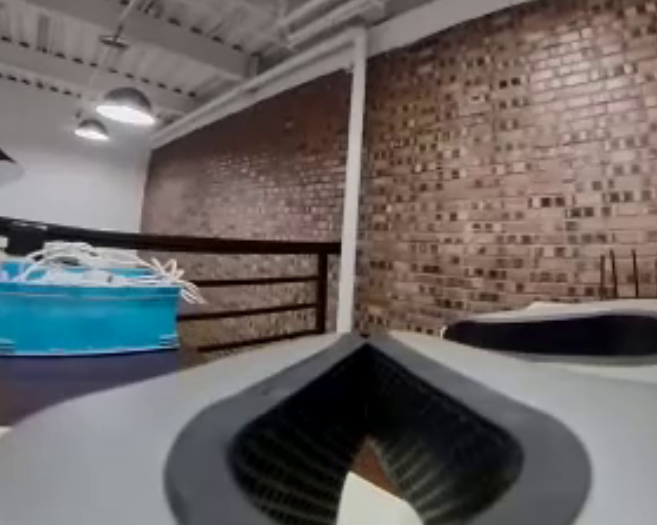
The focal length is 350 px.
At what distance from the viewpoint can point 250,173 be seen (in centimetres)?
328.7

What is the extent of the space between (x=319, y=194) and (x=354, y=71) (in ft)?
3.097

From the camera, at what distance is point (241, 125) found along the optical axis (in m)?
3.461

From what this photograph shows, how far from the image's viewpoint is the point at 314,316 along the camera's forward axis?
2443 millimetres

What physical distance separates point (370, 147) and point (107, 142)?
4001mm

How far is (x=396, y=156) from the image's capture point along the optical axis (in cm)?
213.3

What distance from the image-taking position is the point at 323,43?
2.374 metres

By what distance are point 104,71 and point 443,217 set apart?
434.4 cm

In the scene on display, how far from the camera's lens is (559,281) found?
5.021 feet

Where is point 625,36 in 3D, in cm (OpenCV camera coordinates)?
(143.7, -98.4, 113.9)

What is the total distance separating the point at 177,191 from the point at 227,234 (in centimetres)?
144.4

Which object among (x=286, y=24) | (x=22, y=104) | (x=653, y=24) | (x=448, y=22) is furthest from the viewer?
(x=22, y=104)

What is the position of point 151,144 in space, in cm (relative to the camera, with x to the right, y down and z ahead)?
(-262.2, -161.3, 472.0)

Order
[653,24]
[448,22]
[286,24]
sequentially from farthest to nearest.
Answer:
[286,24] > [448,22] > [653,24]

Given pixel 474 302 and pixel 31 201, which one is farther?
pixel 31 201

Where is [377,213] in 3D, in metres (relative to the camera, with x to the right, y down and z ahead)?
(0.315, -0.308, 2.238)

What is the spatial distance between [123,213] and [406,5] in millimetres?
4559

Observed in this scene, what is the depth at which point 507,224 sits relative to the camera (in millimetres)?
1685

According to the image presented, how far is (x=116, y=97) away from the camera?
233.5 centimetres

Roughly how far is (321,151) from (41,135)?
12.902ft

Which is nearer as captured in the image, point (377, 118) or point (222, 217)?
point (377, 118)

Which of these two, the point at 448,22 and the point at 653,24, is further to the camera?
the point at 448,22

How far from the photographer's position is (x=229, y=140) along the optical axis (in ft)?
11.802
